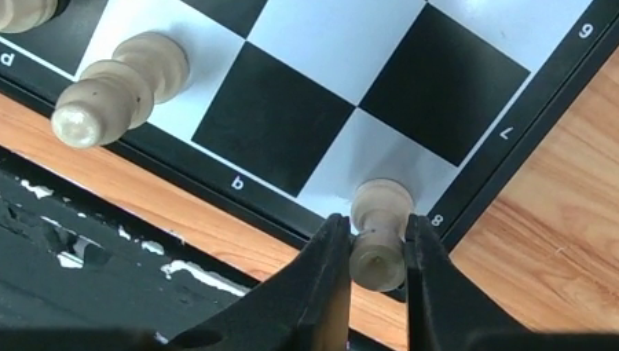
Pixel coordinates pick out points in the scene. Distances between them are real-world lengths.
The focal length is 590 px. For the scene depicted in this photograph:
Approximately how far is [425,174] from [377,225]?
0.071 ft

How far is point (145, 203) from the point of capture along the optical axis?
191 mm

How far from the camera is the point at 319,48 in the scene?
0.144 m

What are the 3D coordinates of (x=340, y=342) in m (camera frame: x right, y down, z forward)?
(0.006, 0.029, 0.106)

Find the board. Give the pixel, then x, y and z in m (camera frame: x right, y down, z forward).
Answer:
[337,13], at (0.007, -0.038, 0.140)

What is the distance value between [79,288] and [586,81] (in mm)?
171

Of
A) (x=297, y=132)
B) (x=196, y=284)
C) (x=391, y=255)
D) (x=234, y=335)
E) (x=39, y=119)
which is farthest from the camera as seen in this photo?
(x=196, y=284)

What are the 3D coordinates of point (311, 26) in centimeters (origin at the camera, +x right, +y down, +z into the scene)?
(0.1, -3.6, 14.2)

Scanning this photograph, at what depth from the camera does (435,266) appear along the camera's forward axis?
10.4 cm

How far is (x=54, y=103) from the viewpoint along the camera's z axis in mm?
160

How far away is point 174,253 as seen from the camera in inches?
7.84

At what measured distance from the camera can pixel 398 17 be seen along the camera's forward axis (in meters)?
0.138

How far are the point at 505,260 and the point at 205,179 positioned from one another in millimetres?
96

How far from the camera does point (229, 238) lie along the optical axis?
193 mm

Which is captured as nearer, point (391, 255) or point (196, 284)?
point (391, 255)

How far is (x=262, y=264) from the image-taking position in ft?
0.643

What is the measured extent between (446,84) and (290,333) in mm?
87

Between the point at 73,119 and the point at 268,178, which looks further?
the point at 268,178
